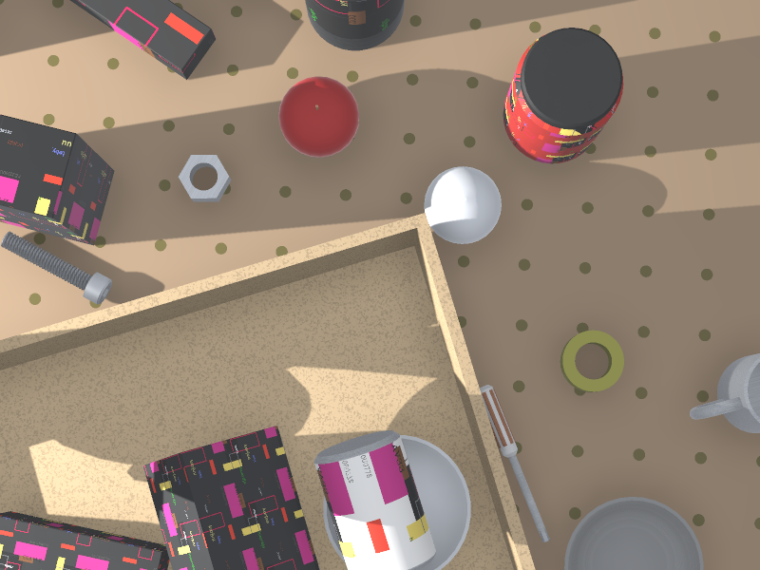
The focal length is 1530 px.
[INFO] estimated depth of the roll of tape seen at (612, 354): 4.3 feet.
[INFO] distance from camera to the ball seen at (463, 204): 4.2 feet.
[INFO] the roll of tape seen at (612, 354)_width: 0.2 feet.
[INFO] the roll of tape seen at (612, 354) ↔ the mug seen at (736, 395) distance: 0.4 feet.
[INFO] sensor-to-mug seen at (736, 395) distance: 4.1 feet.
